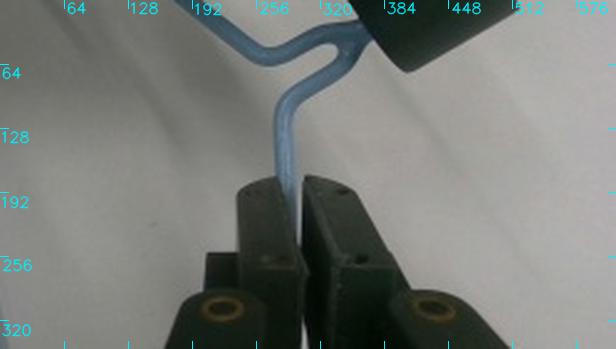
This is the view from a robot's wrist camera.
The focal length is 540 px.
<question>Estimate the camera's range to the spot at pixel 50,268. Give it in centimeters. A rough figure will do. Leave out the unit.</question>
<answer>14</answer>
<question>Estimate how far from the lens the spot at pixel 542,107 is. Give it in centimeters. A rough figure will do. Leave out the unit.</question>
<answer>20</answer>
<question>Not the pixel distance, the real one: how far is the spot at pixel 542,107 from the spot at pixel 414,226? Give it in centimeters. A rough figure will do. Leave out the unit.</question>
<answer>7</answer>
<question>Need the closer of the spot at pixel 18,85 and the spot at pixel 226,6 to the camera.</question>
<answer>spot at pixel 18,85</answer>
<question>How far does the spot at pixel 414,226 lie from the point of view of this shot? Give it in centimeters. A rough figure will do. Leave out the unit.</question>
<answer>17</answer>
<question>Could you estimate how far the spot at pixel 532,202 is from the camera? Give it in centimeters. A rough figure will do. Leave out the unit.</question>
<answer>18</answer>
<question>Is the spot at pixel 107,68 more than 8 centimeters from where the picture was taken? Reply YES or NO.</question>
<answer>YES</answer>
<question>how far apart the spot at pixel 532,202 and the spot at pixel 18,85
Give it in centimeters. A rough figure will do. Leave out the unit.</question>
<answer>17</answer>
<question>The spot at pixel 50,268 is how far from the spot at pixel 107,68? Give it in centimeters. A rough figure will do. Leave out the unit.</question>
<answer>7</answer>
